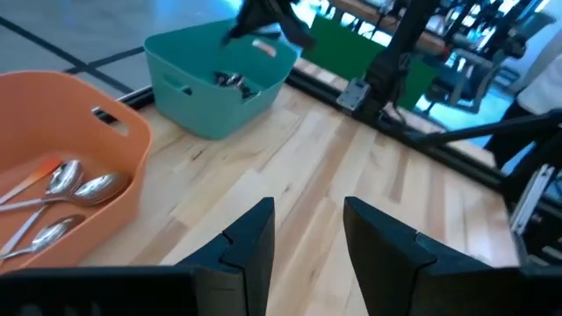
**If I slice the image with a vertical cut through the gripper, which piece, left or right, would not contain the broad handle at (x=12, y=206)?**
Right

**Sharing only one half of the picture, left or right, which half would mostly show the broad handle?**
Left

